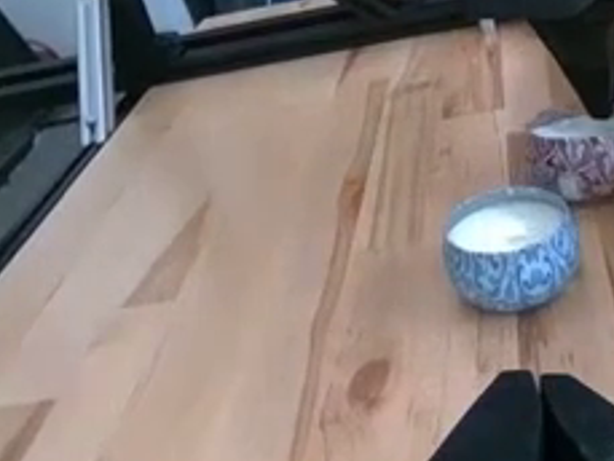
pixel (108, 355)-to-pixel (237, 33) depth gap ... 36.6 centimeters.
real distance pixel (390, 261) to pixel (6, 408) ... 19.8 centimeters.
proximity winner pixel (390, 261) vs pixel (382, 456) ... Pixel (382, 456).
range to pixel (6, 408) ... 44.4 centimeters.
